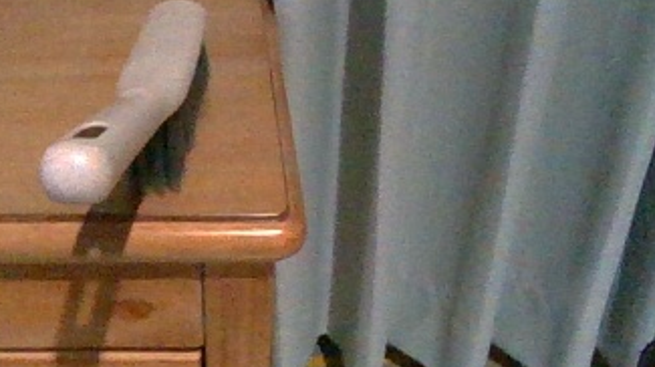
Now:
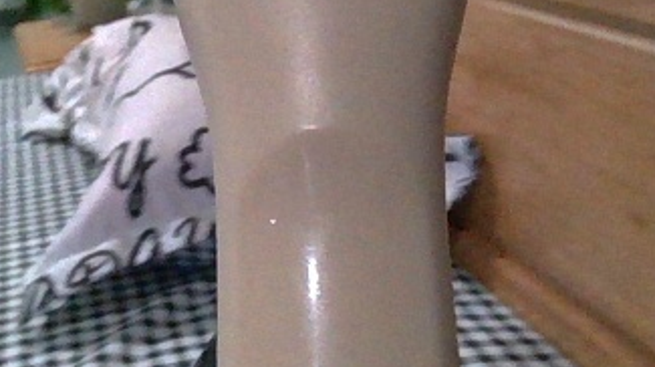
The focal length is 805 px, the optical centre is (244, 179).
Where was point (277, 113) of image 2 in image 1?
moved
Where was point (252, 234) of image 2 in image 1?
moved
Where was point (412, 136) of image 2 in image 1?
moved
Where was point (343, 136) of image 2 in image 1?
moved
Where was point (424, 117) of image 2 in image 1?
moved
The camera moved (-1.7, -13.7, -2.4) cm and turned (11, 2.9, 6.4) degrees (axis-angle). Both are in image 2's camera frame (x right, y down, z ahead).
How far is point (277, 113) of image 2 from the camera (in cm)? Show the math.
Match in image 1: it moved, so can't triangulate
Estimated depth ≈ 8.1 cm
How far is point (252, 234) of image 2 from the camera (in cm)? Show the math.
Match in image 1: it moved, so can't triangulate
Estimated depth ≈ 7.8 cm
